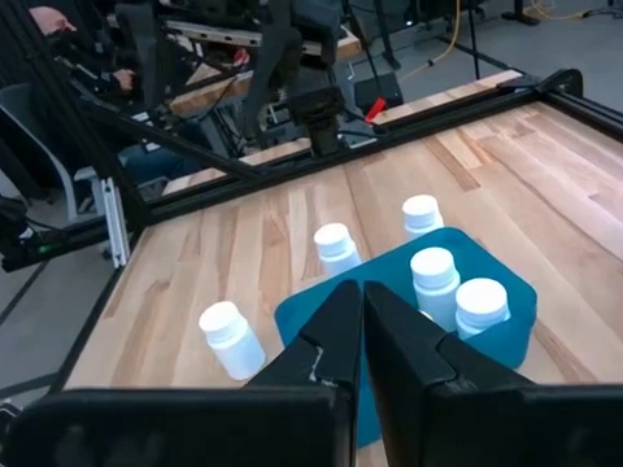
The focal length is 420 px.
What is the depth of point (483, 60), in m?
3.415
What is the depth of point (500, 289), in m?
0.306
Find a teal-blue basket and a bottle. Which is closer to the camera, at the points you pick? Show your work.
Teal-blue basket: pixel (500, 343), depth ≈ 30.2 cm
Bottle: pixel (234, 344), depth ≈ 38.3 cm
Compare the depths: 30.2 < 38.3
Closer: teal-blue basket
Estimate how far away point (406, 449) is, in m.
0.072
